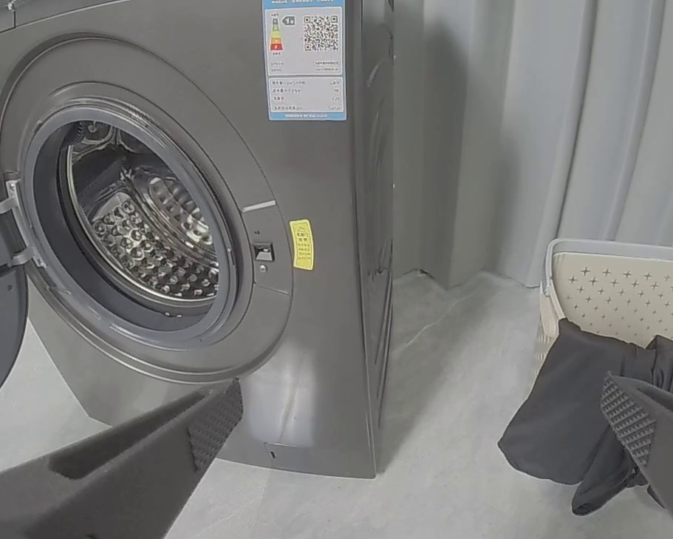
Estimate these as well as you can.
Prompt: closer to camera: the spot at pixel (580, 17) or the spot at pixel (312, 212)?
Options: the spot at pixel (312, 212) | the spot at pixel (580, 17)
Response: the spot at pixel (312, 212)

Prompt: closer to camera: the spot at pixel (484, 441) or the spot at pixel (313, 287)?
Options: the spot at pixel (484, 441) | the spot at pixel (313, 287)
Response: the spot at pixel (313, 287)

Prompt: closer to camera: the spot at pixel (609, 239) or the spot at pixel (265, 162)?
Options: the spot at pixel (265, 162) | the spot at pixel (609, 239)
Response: the spot at pixel (265, 162)

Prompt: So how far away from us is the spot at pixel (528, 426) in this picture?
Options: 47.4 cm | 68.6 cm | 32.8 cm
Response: 47.4 cm

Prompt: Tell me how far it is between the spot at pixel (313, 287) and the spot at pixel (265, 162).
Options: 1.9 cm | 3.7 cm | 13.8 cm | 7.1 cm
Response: 13.8 cm

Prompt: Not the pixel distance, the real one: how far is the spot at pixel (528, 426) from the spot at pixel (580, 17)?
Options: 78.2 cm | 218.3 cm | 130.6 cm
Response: 78.2 cm

